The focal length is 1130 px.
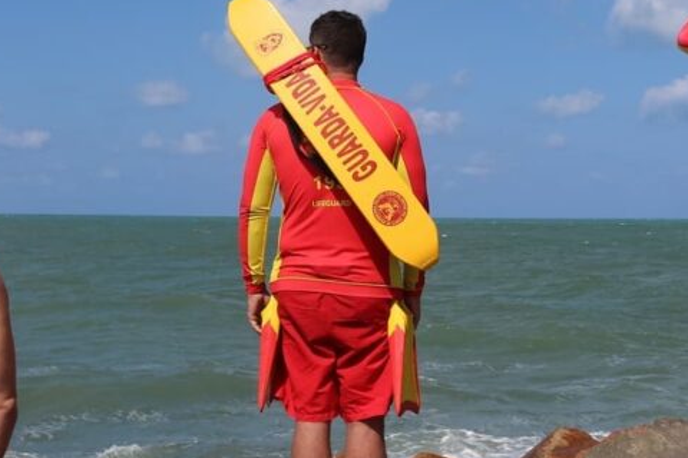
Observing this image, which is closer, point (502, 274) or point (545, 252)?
point (502, 274)

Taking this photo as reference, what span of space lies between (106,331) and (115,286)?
980 cm

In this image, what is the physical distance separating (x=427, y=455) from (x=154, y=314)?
59.1ft

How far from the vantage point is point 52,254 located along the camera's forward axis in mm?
50382

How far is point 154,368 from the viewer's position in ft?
57.2

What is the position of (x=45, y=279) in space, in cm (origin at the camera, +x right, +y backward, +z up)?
(-899, -3435, -151)

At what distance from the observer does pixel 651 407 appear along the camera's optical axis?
14.5 meters

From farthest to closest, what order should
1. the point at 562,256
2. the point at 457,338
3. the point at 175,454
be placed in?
the point at 562,256 → the point at 457,338 → the point at 175,454

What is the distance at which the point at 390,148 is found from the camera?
15.4 feet

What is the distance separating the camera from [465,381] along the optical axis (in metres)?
16.2

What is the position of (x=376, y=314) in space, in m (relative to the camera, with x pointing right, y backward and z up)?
(0.13, -4.68, -0.35)

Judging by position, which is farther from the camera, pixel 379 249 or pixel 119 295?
pixel 119 295

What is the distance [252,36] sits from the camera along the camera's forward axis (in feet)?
16.3

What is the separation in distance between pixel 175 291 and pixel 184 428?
57.3 feet

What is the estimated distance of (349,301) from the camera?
4639 mm

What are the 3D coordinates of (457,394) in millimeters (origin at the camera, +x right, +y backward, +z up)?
(1501, -15145, -2168)

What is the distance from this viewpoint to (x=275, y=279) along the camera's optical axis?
4.76m

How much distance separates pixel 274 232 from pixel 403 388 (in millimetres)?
60301

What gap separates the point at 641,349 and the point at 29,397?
34.0 feet

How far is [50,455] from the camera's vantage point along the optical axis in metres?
12.0

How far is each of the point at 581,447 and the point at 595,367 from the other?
379 inches

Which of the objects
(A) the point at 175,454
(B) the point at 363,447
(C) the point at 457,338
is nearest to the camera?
(B) the point at 363,447

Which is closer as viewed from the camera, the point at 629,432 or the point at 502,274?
the point at 629,432
